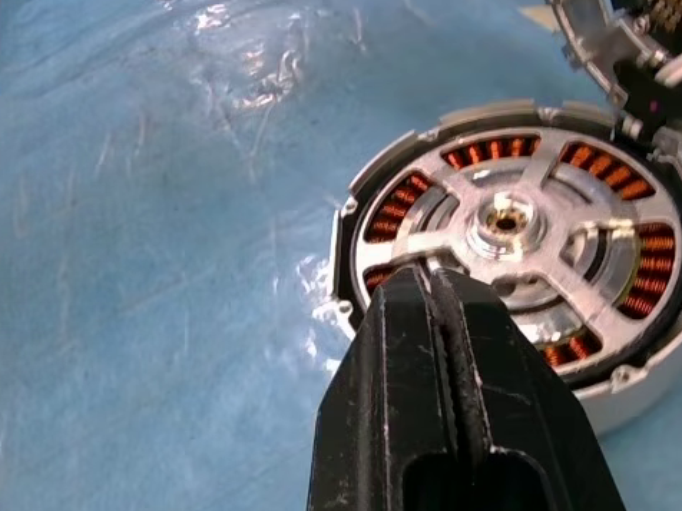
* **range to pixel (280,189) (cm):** 22
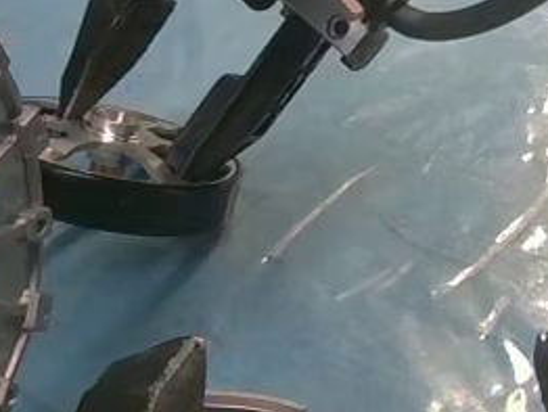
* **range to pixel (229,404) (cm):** 16
